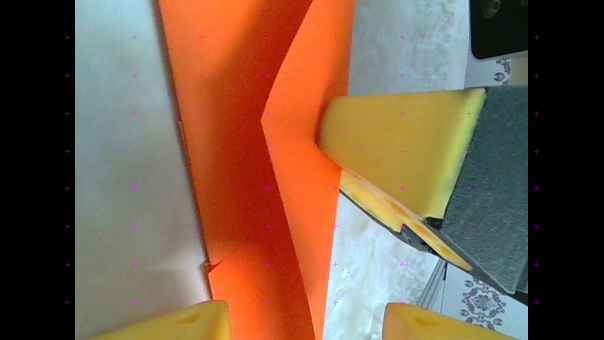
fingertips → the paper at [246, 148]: 4.9 centimeters.
